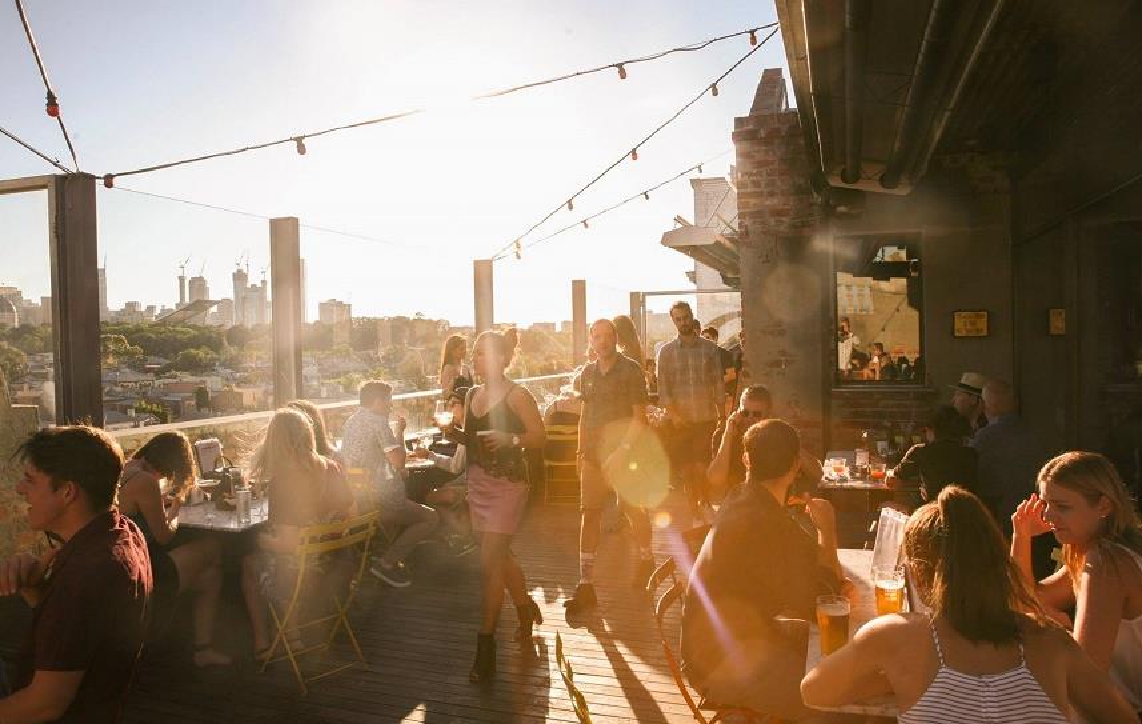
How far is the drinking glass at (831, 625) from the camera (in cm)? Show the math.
Opposite edges: (829, 596), (829, 654)
Actual span ≈ 16.8 cm
Span in pixels = 654 - 596 = 58 px
Focal length ≈ 770 px
Distance = focal length * actual span / span in pixels = 770 * 16.8 / 58 = 223.0 cm
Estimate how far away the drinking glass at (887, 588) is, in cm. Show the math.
Opposite edges: (897, 566), (897, 613)
Actual span ≈ 14.9 cm
Span in pixels = 613 - 566 = 47 px
Distance = focal length * actual span / span in pixels = 770 * 14.9 / 47 = 244.1 cm
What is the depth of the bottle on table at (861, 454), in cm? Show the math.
Opposite edges: (861, 430), (863, 479)
Actual span ≈ 33.8 cm
Span in pixels = sqrt((863 - 861)^2 + (479 - 430)^2) = 49 px
Distance = focal length * actual span / span in pixels = 770 * 33.8 / 49 = 531.1 cm
